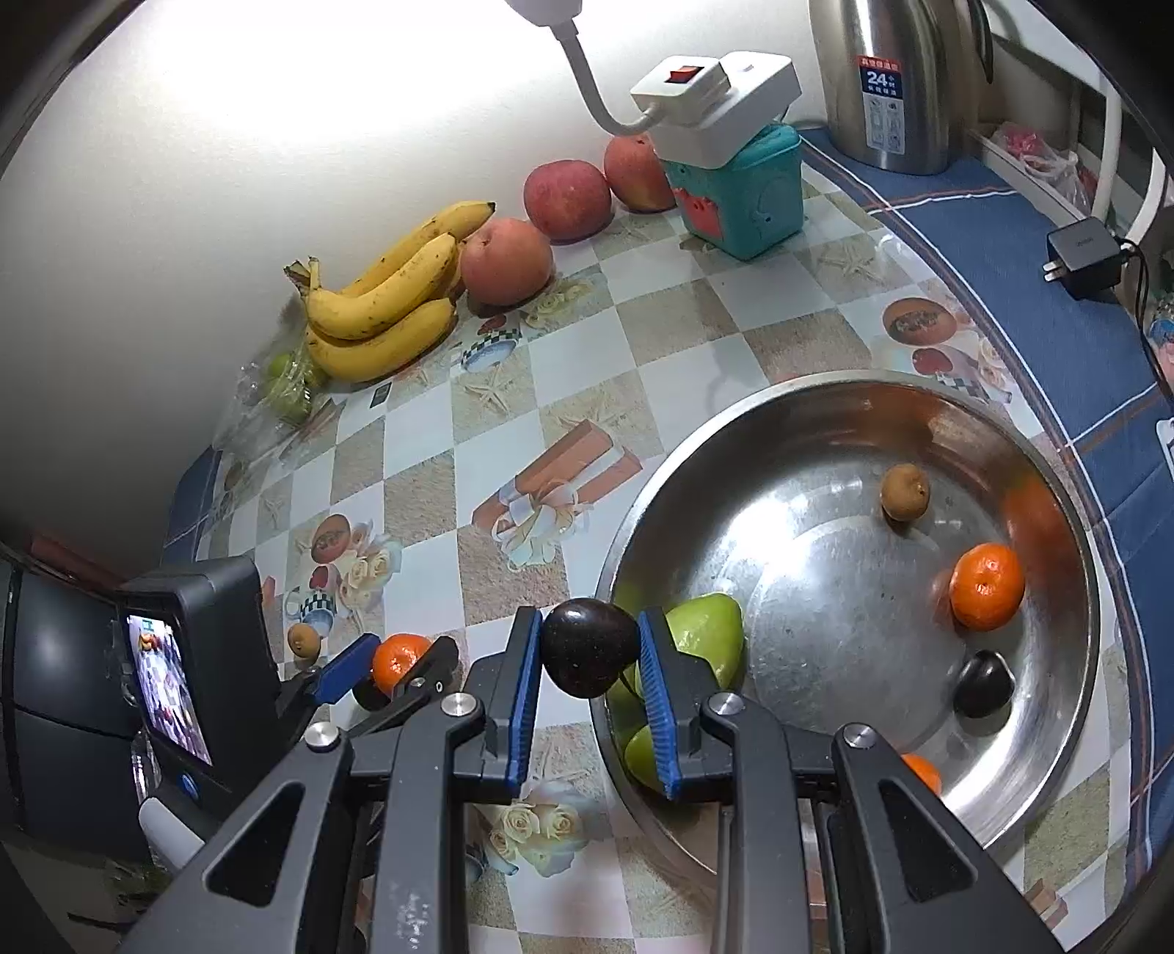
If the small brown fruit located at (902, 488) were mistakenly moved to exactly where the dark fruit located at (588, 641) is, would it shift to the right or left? Left.
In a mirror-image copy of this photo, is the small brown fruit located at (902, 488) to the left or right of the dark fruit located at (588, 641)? Left.
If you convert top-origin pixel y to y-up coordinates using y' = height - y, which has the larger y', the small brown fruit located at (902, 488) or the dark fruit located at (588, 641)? The small brown fruit.
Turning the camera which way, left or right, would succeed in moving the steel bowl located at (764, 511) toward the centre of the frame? Right.
